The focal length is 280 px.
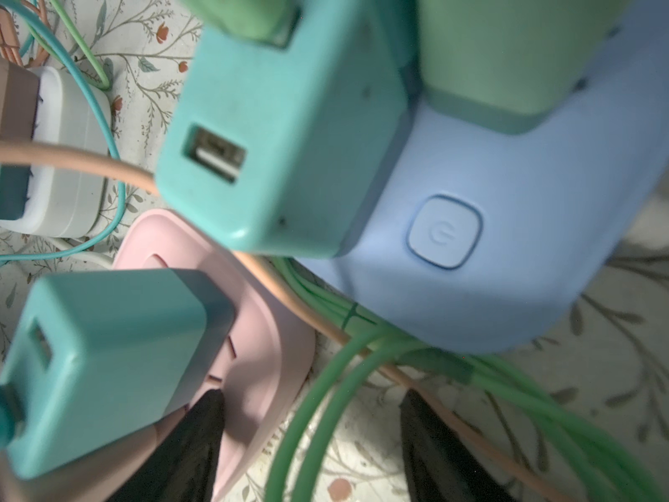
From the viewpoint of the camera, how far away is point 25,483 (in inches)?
2.37

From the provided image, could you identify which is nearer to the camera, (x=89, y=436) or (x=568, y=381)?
(x=89, y=436)

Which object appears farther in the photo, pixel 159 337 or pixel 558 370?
pixel 558 370

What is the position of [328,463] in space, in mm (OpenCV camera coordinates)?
(-3, 79, 113)

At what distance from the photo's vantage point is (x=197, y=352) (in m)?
0.084

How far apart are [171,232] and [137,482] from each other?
7.8 centimetres

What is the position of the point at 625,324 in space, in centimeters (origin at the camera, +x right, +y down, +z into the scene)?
(7.9, 1.9, 8.4)

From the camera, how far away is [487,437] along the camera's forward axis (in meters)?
0.094

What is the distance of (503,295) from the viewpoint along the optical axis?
68mm

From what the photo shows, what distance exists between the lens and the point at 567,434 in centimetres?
8.6

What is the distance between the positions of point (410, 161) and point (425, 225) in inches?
0.63

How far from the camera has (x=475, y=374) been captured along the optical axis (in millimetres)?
88

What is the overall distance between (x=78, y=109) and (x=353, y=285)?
194 millimetres

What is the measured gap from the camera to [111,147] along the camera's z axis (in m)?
0.153

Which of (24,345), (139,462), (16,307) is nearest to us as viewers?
(24,345)

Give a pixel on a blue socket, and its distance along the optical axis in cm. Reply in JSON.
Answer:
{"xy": [490, 260], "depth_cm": 6.9}

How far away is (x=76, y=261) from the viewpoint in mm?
186

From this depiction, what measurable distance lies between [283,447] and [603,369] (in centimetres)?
8.9
